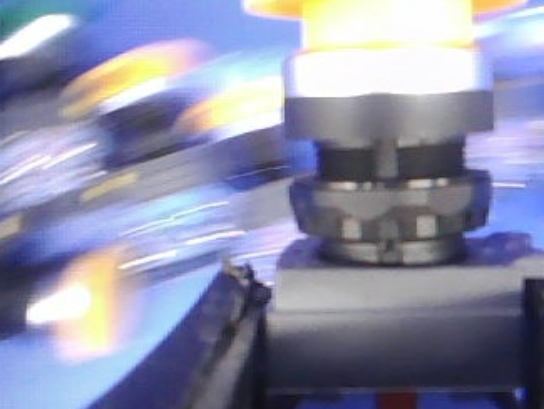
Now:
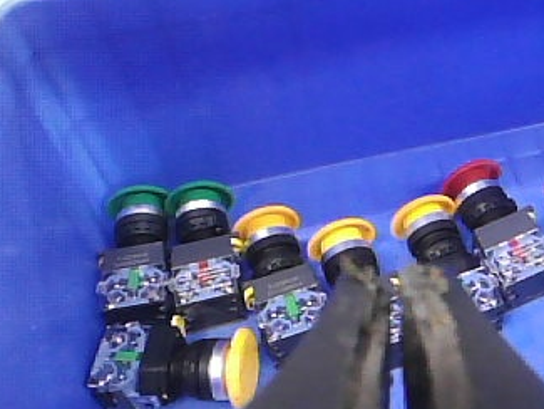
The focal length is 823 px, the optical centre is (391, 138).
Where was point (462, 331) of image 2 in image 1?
on the gripper
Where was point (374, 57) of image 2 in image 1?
out of view
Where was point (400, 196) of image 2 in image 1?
hidden
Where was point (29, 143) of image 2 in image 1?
out of view
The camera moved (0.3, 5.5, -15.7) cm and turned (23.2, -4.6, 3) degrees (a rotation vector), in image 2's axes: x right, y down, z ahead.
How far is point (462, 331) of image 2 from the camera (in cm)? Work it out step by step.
In image 1: it moves with the camera, so can't triangulate
Depth ≈ 9.2 cm
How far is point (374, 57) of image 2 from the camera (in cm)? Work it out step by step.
In image 1: out of view, so can't triangulate
Depth ≈ 44.7 cm
